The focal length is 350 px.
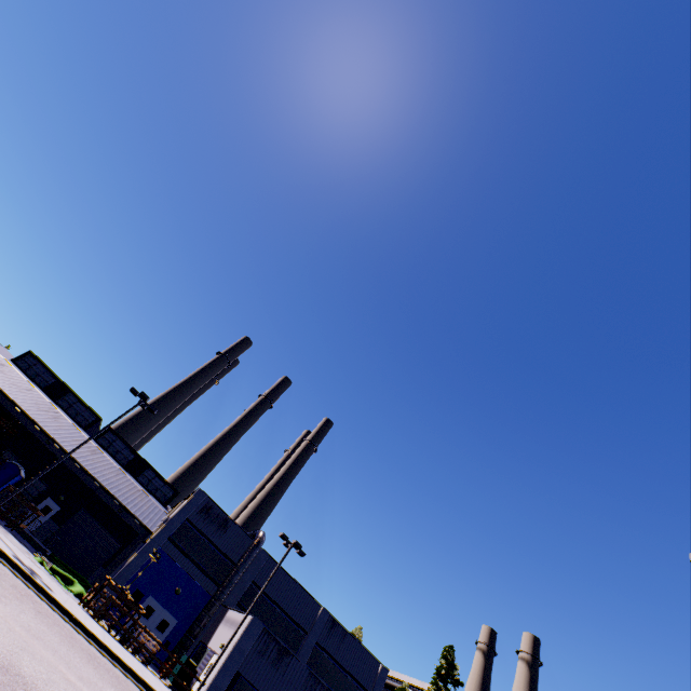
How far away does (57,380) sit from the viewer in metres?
38.4

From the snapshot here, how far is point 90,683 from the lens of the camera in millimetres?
10633

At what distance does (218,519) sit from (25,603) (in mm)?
19752

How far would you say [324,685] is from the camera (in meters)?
23.1

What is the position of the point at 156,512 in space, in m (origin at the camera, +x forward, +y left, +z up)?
(33.44, 18.34, -16.14)

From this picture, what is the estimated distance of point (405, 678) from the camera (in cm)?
5219

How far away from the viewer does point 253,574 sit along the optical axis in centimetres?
3058

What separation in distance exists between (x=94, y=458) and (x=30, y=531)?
6.56 meters

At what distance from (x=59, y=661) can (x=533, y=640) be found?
64.0m

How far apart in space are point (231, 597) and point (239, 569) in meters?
2.24

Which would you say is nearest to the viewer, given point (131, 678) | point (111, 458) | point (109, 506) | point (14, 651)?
point (14, 651)

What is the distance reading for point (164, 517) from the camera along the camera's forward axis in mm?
34625

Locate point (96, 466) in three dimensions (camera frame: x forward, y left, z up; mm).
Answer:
(31047, 22363, -10915)

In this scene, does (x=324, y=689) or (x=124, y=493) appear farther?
(x=124, y=493)

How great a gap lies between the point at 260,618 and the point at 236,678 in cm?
932

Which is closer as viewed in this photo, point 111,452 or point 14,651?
point 14,651

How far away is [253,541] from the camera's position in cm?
3119

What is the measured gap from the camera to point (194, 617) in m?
27.4

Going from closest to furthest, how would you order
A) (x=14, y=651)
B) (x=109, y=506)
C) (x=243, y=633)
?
(x=14, y=651) → (x=243, y=633) → (x=109, y=506)

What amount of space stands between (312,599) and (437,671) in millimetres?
12652

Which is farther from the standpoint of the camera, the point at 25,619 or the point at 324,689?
the point at 324,689

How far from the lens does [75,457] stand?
95.8ft

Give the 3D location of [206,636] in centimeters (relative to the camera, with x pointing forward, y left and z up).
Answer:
(2638, 1059, -2221)
